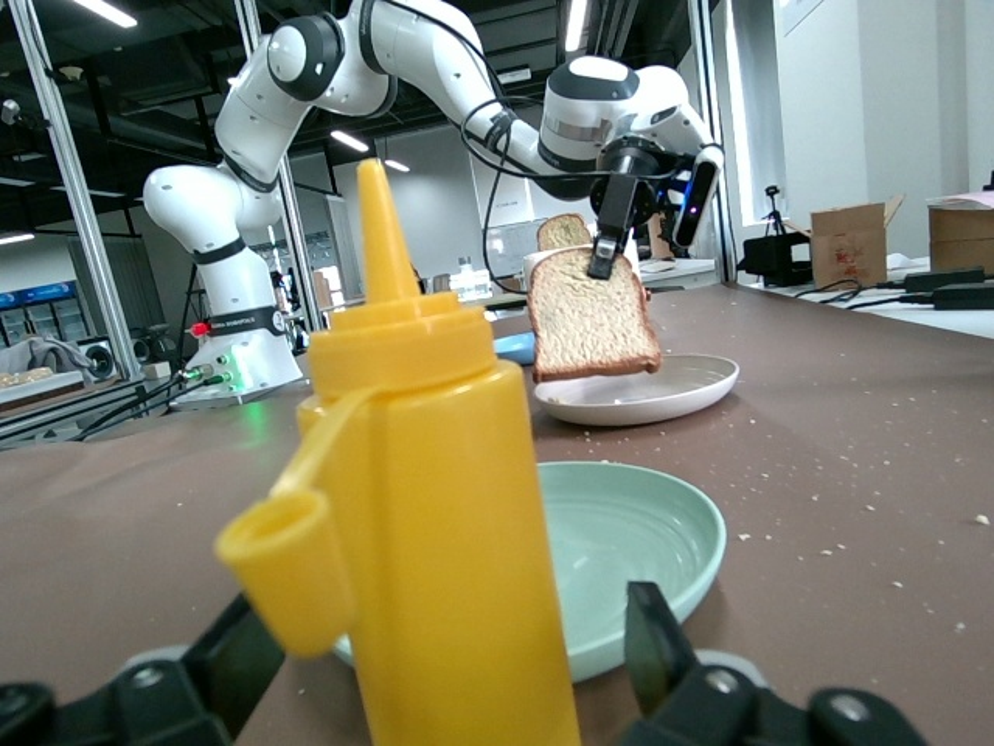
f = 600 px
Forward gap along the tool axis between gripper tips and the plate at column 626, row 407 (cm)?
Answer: 33.5 cm in the pointing direction.
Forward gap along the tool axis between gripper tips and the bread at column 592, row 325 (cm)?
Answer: 41.6 cm in the pointing direction.
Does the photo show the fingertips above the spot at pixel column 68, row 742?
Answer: Yes.
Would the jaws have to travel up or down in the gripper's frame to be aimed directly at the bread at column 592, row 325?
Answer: To aim directly at the bread at column 592, row 325, the end effector must shift, in its own frame, up.
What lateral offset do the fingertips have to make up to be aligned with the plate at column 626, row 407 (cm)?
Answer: 11.8 cm right, approximately.
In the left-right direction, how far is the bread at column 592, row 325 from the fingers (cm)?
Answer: Just about 10.1 cm right.
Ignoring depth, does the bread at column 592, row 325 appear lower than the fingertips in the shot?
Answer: No.
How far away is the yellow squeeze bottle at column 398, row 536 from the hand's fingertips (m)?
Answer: Around 0.063 m to the yellow squeeze bottle at column 398, row 536.
